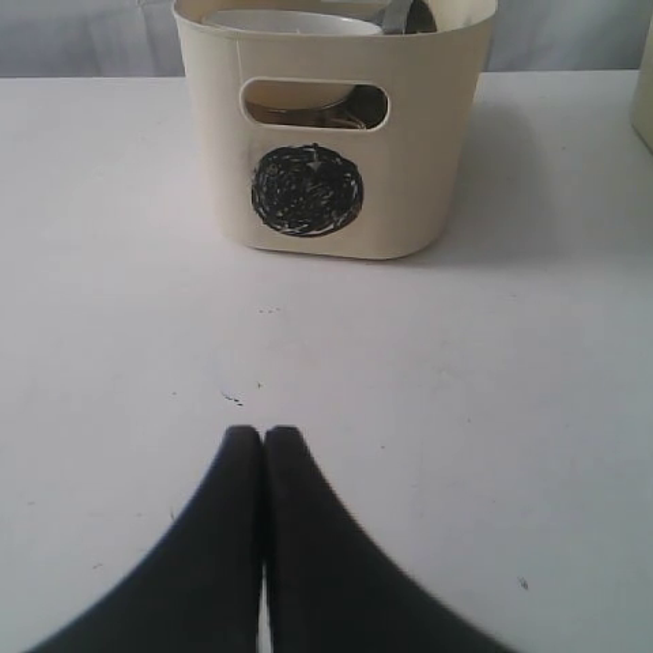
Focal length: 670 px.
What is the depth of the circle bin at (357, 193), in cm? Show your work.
True span ≈ 15.0 cm
Edge pixels: (197, 129), (464, 129)
Span in pixels = 464 − 197 = 267 px
Depth = focal length × true span ÷ span in pixels = 670 × 15.0 ÷ 267 = 37.6 cm
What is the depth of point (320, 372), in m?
0.35
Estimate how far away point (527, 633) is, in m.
0.24
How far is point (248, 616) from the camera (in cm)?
6.6
